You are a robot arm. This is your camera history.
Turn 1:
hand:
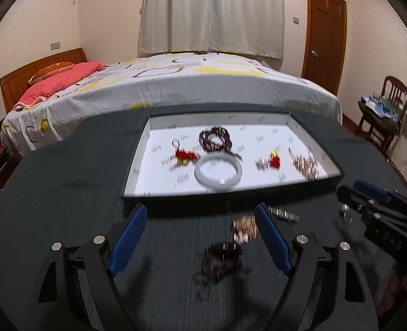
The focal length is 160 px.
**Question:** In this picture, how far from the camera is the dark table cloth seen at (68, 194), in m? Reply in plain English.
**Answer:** That's 0.200 m.

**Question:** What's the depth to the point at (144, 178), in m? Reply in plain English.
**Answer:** The point at (144, 178) sits about 0.231 m away.

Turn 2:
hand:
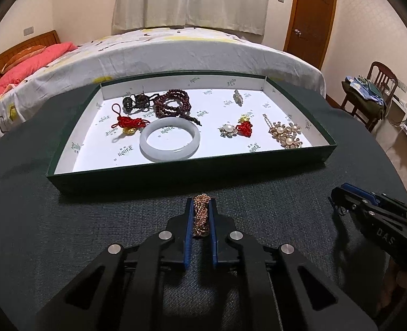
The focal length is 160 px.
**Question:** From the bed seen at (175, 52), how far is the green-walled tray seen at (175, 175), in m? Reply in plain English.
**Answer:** About 0.426 m apart.

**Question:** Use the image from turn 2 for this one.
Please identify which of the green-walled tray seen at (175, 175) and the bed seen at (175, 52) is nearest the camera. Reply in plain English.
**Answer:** It's the green-walled tray.

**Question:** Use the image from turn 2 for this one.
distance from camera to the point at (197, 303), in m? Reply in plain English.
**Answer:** 0.085 m.

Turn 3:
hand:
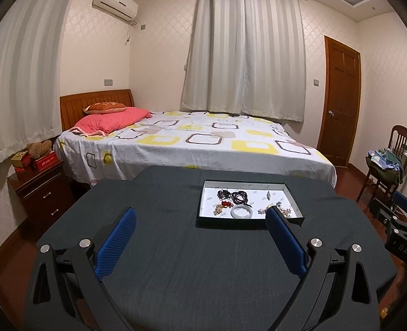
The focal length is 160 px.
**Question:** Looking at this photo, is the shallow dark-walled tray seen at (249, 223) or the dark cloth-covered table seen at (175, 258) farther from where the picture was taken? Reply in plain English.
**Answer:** It would be the shallow dark-walled tray.

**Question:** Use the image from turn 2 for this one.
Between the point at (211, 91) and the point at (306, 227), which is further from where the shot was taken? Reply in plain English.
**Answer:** The point at (211, 91) is further.

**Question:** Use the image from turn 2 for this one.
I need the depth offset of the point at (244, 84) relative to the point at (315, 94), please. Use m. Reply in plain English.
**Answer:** Close to -0.126 m.

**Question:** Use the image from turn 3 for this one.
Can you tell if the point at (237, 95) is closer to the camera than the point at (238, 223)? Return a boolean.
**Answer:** False

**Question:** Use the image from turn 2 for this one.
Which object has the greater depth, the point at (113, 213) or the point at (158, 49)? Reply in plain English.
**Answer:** That would be the point at (158, 49).

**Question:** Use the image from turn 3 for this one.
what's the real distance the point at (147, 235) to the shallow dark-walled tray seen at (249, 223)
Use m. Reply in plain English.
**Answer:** Looks like 0.285 m.

